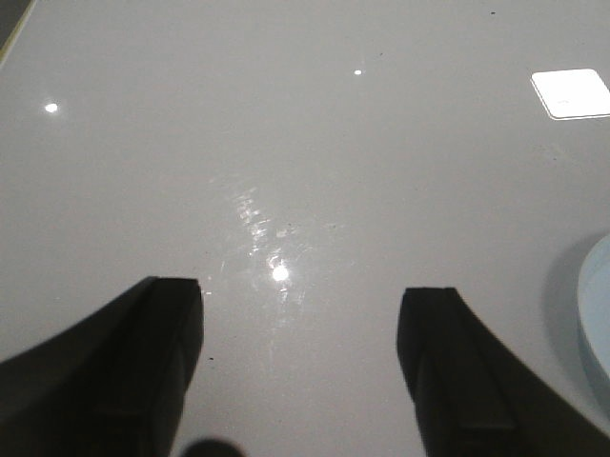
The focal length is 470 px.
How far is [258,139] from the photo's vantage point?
0.480m

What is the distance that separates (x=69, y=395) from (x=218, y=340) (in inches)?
11.52

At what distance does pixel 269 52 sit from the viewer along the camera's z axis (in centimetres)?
57.2

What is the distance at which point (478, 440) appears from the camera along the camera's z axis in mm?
71

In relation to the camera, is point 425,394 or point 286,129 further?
point 286,129

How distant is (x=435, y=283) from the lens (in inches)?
14.53

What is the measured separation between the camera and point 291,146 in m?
0.472

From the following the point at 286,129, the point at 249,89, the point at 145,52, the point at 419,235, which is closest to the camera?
the point at 419,235

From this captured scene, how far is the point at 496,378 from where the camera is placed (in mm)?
79

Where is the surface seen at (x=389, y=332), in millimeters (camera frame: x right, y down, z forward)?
(62, 93, 347)

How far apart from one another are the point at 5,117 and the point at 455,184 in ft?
1.602

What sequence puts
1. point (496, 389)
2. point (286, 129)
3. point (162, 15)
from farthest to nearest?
point (162, 15)
point (286, 129)
point (496, 389)

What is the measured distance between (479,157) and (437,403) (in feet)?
1.315

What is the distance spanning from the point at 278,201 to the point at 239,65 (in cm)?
21.8

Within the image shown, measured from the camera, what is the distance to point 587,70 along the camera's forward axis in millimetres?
517

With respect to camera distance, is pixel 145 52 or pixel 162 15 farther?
pixel 162 15

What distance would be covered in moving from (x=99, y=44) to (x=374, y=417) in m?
0.550

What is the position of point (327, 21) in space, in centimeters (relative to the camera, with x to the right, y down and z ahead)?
(2.8, -24.1, 60.7)

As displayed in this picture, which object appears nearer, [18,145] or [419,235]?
[419,235]

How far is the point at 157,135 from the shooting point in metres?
0.493

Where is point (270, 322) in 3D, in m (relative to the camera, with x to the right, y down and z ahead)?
(-0.027, 0.088, 0.357)

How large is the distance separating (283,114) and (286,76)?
6.5 cm

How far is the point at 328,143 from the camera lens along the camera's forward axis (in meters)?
0.472
